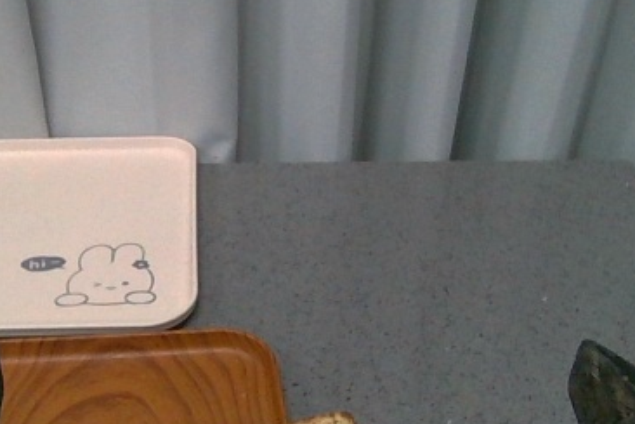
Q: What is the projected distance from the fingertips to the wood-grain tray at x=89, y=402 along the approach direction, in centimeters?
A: About 21.0 cm.
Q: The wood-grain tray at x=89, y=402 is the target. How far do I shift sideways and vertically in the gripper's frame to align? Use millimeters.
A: Move 81 mm to the left and 228 mm down.
